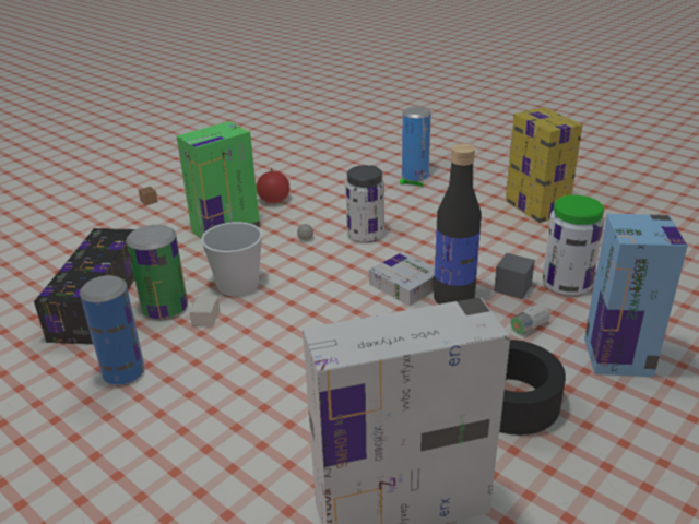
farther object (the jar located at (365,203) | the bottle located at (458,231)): The jar
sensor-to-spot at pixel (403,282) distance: 102.8cm
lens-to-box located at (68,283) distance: 97.1cm
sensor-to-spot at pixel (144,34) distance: 240.2cm
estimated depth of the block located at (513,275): 101.9cm
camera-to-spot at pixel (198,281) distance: 109.5cm
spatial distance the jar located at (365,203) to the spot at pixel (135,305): 38.1cm
